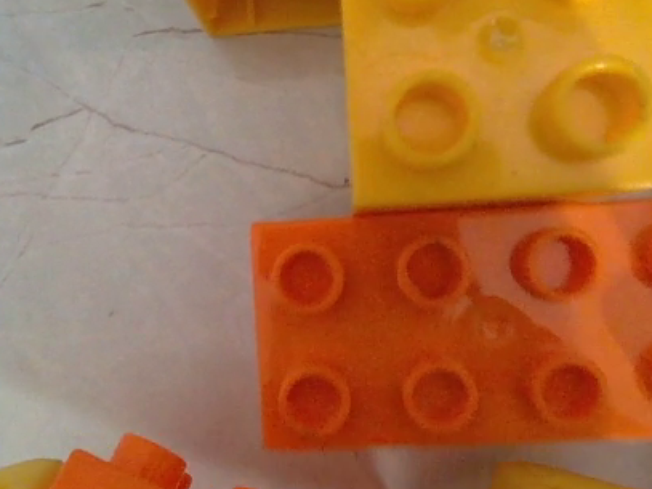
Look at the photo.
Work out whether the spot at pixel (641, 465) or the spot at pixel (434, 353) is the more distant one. spot at pixel (641, 465)
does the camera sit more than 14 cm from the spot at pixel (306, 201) no
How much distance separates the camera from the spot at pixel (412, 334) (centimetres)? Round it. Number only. 8
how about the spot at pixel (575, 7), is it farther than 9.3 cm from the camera no
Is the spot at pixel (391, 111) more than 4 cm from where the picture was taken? yes
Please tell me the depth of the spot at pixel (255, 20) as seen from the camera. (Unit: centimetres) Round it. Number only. 10
